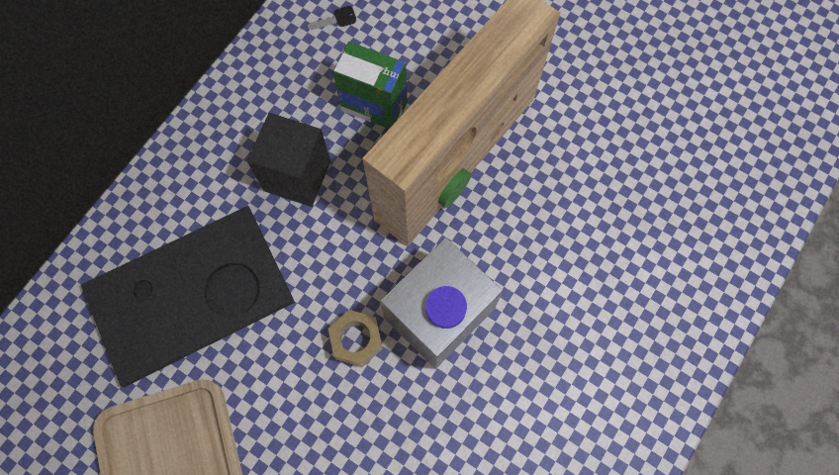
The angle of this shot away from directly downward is 17 deg.
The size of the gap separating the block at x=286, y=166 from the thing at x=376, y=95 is 2 inches.
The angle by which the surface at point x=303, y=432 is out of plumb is 90 deg.
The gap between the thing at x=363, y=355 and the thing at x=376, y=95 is 7 inches.
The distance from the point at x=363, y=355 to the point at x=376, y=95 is 8 inches.
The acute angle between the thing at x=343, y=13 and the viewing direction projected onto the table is 72 deg.
